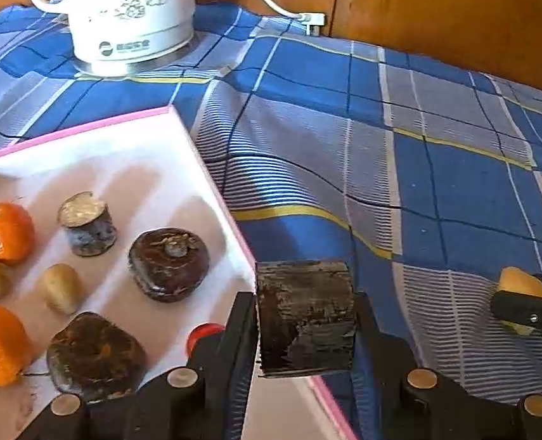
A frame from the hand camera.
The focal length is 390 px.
<question>How far is the spot at pixel (413, 108) from me, looking through this camera?</question>
<answer>0.39 meters</answer>
<question>How far does the spot at pixel (375, 258) lie from the point of view of this shot?</question>
<answer>0.25 meters</answer>
<question>Which of the spot at pixel (227, 42) and the spot at pixel (64, 245) is at the front, depth-wise?</question>
<answer>The spot at pixel (64, 245)</answer>
<question>distance camera the spot at pixel (373, 145)</question>
<answer>0.34 meters</answer>
<question>Give an estimate of the distance between the spot at pixel (64, 245) and the spot at pixel (360, 26).</question>
<answer>0.49 meters</answer>
